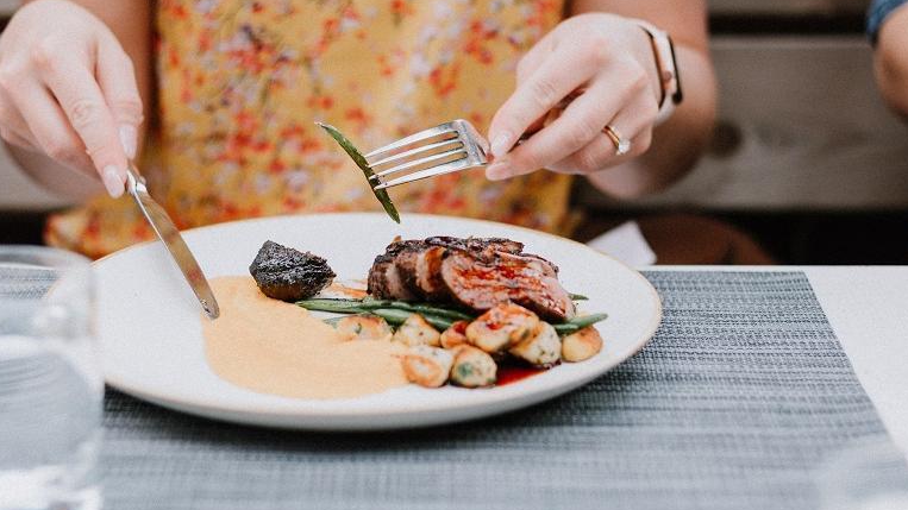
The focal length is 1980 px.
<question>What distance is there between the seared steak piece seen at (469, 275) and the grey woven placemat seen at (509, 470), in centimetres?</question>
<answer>About 12.7 cm.</answer>
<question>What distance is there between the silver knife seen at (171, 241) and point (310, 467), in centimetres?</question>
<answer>About 19.3 cm.</answer>
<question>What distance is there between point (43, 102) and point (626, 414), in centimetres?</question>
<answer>About 34.6 cm.</answer>
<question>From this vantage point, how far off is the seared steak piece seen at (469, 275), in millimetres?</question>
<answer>About 919 mm.</answer>
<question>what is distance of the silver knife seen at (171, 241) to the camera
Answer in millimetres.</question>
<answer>About 973 mm.</answer>
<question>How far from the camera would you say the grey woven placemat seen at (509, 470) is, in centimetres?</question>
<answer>About 81.9 cm.</answer>
